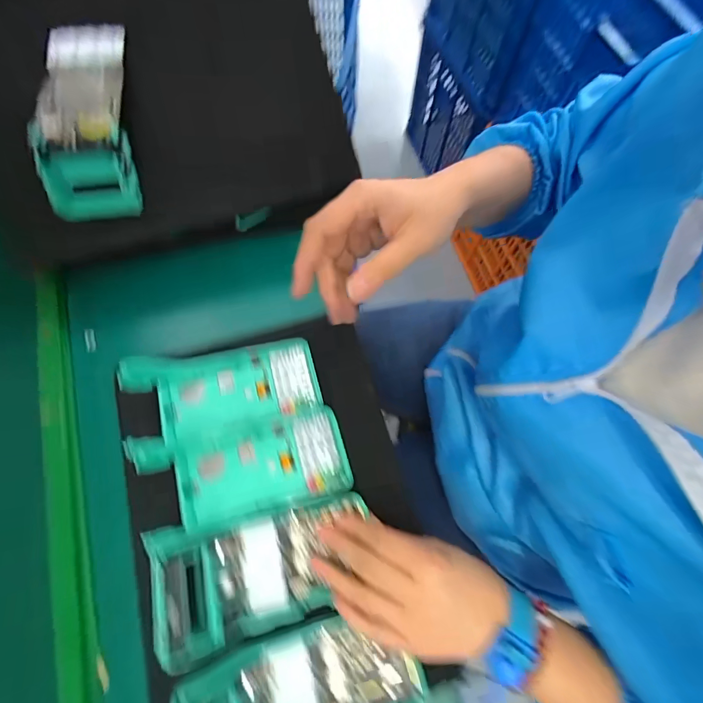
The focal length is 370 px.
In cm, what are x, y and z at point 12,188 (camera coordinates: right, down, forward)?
(-32.7, -15.7, 36.1)

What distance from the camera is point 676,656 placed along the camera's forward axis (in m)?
0.21

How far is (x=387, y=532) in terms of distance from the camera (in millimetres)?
313

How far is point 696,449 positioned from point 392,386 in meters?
0.42

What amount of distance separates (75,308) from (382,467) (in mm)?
432

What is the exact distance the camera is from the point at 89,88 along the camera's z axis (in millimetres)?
329

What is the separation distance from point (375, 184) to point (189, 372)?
244mm

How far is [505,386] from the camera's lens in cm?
29.2

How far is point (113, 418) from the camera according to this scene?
416 mm

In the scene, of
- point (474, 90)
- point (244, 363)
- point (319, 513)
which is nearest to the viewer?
point (319, 513)

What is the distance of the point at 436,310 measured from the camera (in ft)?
1.98

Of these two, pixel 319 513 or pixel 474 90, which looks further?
pixel 474 90

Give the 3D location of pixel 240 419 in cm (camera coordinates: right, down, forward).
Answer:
(-10.8, 6.7, 36.5)

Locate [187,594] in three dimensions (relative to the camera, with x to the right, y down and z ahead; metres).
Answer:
(-0.118, 0.174, 0.268)

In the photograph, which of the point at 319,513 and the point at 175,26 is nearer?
the point at 319,513

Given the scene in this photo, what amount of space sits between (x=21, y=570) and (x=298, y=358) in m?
0.40

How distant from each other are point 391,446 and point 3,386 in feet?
1.66

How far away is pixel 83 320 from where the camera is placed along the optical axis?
1.289ft

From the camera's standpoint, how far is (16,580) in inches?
16.20

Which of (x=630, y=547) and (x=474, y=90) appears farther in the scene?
(x=474, y=90)

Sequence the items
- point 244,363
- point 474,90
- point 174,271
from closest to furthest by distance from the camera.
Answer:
1. point 244,363
2. point 174,271
3. point 474,90

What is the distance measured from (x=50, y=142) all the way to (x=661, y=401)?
0.49 metres

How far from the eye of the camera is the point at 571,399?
25.0 centimetres
